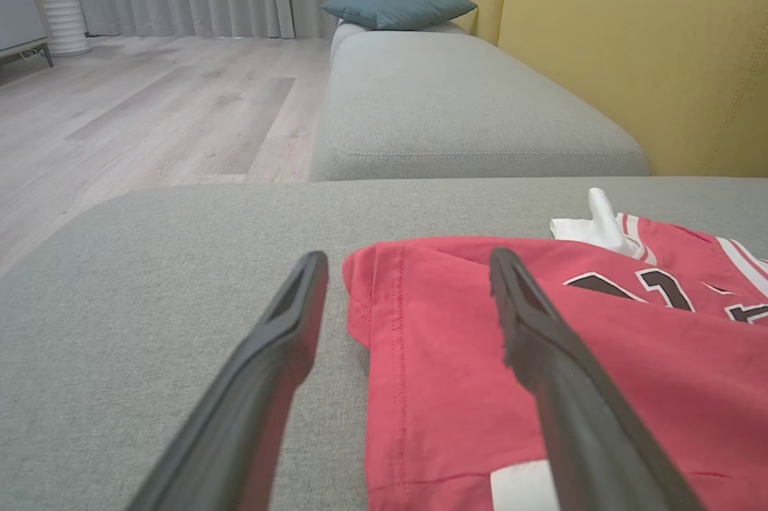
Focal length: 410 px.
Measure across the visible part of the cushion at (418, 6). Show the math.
True span: about 64.6 cm
Endpoints: (322, 6), (475, 6)
Span in the image = 475 - 322 = 153 px
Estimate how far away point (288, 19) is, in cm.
332.0
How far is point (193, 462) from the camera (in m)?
0.05
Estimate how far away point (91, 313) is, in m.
0.27
